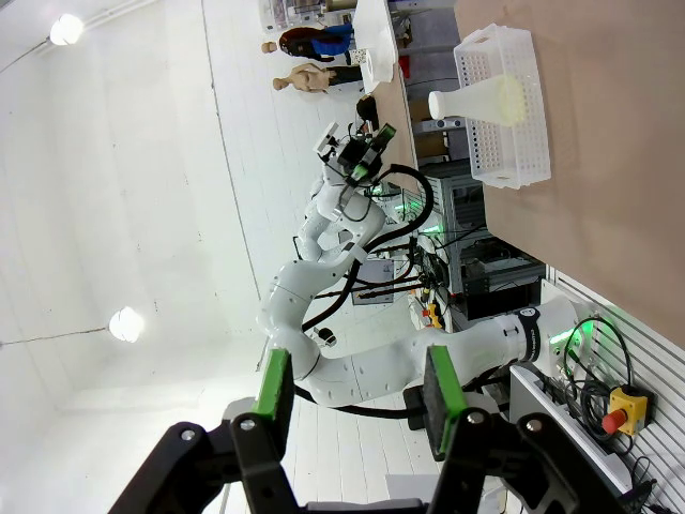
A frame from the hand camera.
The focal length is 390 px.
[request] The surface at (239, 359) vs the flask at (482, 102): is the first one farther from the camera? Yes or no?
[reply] Yes
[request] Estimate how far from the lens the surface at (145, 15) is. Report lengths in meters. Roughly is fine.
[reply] 3.39 m, roughly.
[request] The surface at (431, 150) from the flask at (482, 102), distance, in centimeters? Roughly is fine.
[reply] Around 336 cm.
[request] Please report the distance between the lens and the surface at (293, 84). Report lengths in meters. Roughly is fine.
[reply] Roughly 3.81 m from the viewpoint.
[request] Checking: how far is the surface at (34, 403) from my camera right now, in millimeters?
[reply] Approximately 3333 mm.
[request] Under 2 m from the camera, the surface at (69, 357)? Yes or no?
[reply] No
